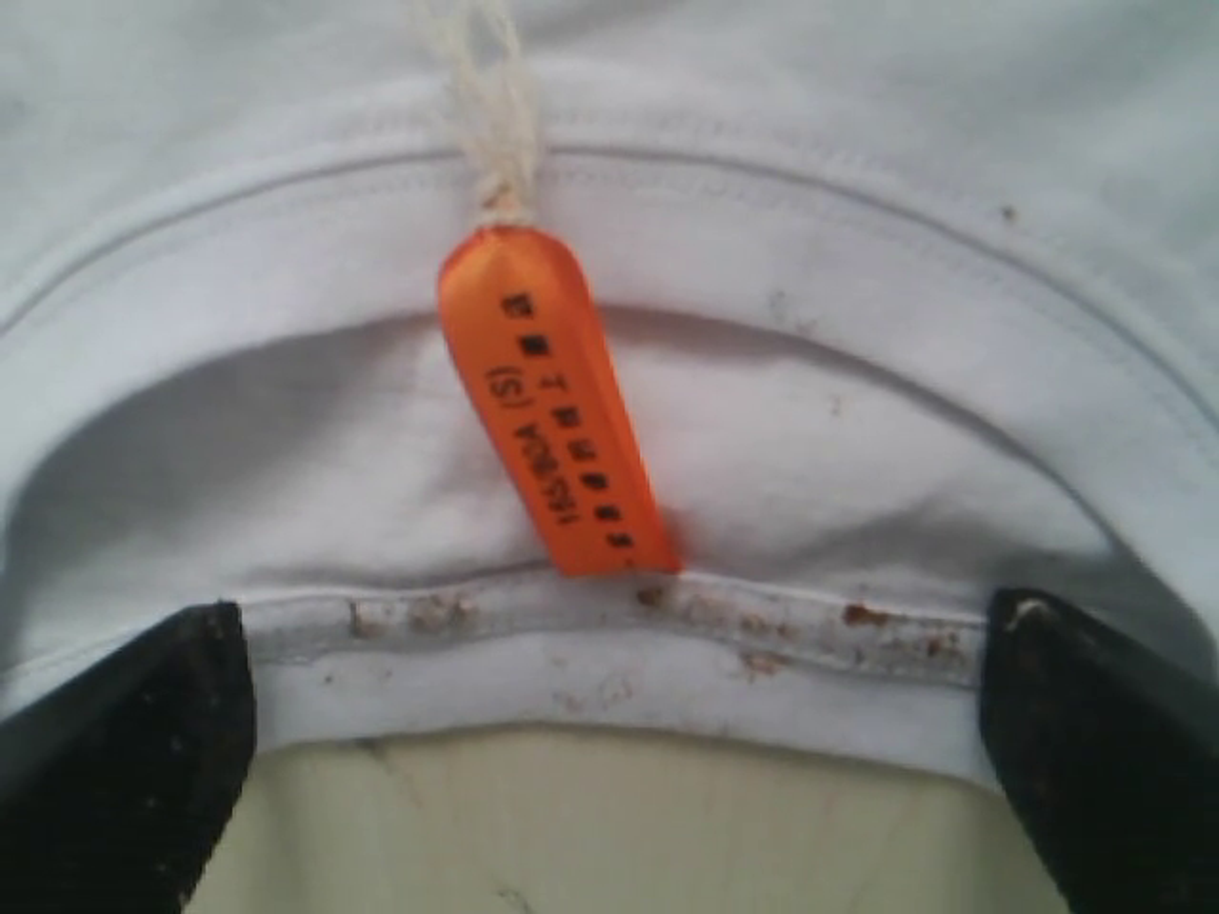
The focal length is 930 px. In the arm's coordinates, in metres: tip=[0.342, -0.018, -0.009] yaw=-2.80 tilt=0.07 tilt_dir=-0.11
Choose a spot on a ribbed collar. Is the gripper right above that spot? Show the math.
Ribbed collar: pixel (629, 657)
Going straight down, the gripper lands at: (622, 630)
Offset right in the picture ≈ 0.001 m
Offset up in the picture ≈ -0.005 m
Picture right, in the arm's axes = (cos(yaw), sin(yaw)) = (cos(-2.80), sin(-2.80)) = (-0.942, -0.335)
Picture up, in the arm's axes = (-sin(yaw), cos(yaw)) = (0.335, -0.942)
Move = offset right · picture right + offset up · picture up = 0.001 · (-0.942, -0.335) + (-0.005) · (0.335, -0.942) = (-0.003, 0.004) m
Goal = tip + move = (0.342, -0.018) + (-0.003, 0.004) = (0.339, -0.014) m
Distance to move = √((-0.003)² + 0.004²) = 0.005 m
Lined up (within 0.02 m)? 0.005 < 0.02, so yes
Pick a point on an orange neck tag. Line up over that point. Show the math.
Orange neck tag: pixel (555, 408)
Going straight down, the gripper lands at: (622, 630)
Offset right in the picture ≈ -0.006 m
Offset up in the picture ≈ 0.036 m
Picture right, in the arm's axes = (cos(yaw), sin(yaw)) = (cos(-2.80), sin(-2.80)) = (-0.942, -0.335)
Picture up, in the arm's axes = (-sin(yaw), cos(yaw)) = (0.335, -0.942)
Move = offset right · picture right + offset up · picture up = -0.006 · (-0.942, -0.335) + 0.036 · (0.335, -0.942) = (0.018, -0.032) m
Goal = tip + move = (0.342, -0.018) + (0.018, -0.032) = (0.360, -0.050) m
Distance to move = √(0.018² + (-0.032)²) = 0.037 m
Already lined up (within 0.02 m)? 0.037 ≥ 0.02, so no
